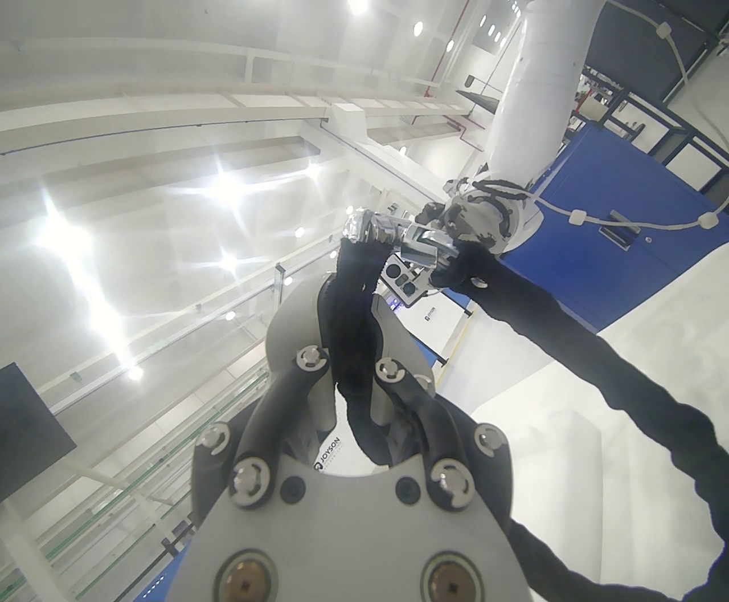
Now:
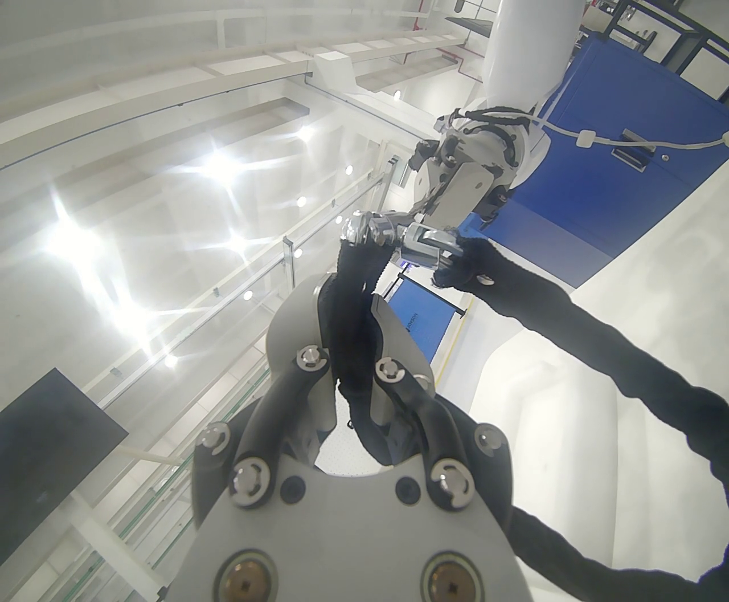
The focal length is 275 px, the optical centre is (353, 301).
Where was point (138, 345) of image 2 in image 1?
[105, 351]
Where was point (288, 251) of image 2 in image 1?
[279, 278]
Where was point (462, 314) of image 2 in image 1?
[443, 364]
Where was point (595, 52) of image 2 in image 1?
[590, 139]
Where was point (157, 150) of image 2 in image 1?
[167, 162]
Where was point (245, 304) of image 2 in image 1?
[226, 324]
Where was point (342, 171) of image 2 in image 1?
[342, 210]
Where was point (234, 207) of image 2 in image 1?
[233, 228]
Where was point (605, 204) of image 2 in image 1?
[590, 277]
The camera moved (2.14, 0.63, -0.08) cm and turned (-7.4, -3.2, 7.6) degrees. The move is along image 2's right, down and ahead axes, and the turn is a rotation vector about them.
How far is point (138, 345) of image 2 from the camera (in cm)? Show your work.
Match in image 1: (105, 351)
Lens distortion: too large to triangulate
Estimated depth ≈ 345.6 cm
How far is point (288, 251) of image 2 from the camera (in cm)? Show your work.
Match in image 1: (279, 278)
Lens distortion: small
With the camera's turn undone = (279, 278) rotated by (7.4, 3.2, -7.6) degrees = (289, 251)
Shift in x = 289 − 288 = 1 px, too small to triangulate
Estimated depth ≈ 457.4 cm
